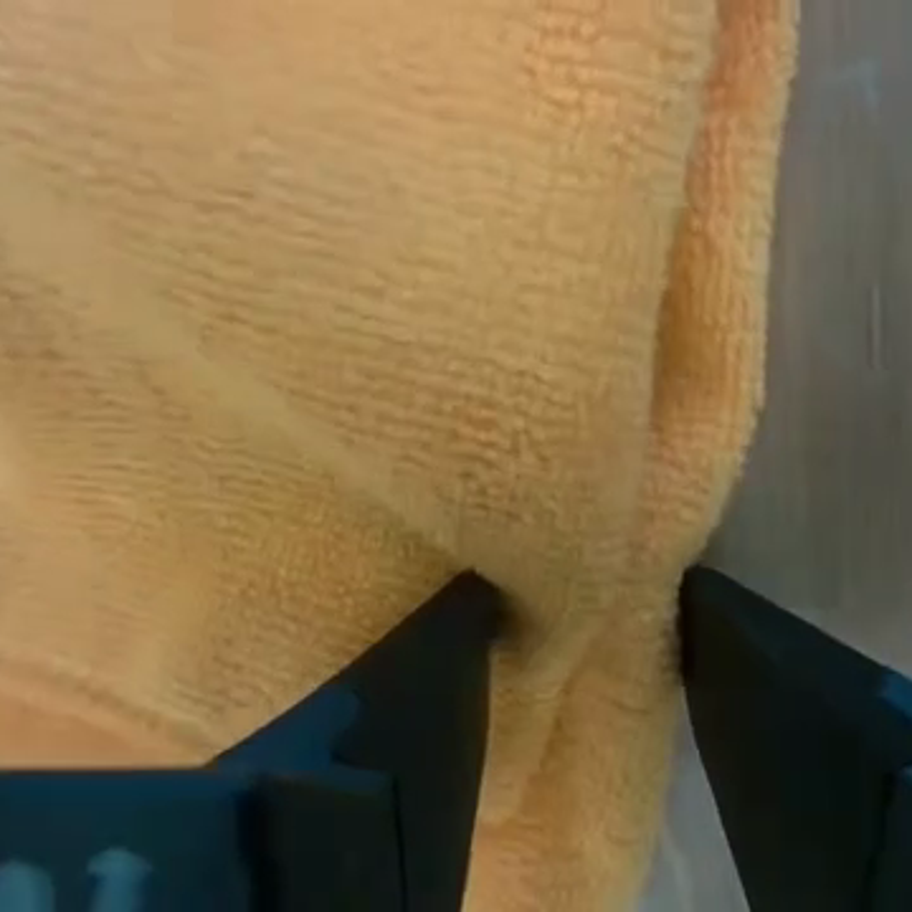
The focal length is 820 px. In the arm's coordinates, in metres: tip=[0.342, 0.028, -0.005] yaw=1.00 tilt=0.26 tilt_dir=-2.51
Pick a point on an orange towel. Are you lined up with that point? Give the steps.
Orange towel: at (578, 632)
Going straight down, the gripper lands at: (580, 607)
Gap right in the image: about 0.000 m
Gap up in the image: about -0.002 m
Image right, in the arm's axes = (cos(yaw), sin(yaw)) = (cos(1.00), sin(1.00)) = (0.540, 0.841)
Image up, in the arm's axes = (-sin(yaw), cos(yaw)) = (-0.841, 0.540)
Move = gap right * image right + gap up * image up = 0.000 * (0.540, 0.841) + (-0.002) * (-0.841, 0.540) = (0.002, -0.001) m
Goal = tip + move = (0.342, 0.028) + (0.002, -0.001) = (0.344, 0.027) m
Distance to move = sqrt(0.002^2 + (-0.001)^2) = 0.002 m
Lined up (within 0.02 m)? 0.002 < 0.02, so yes
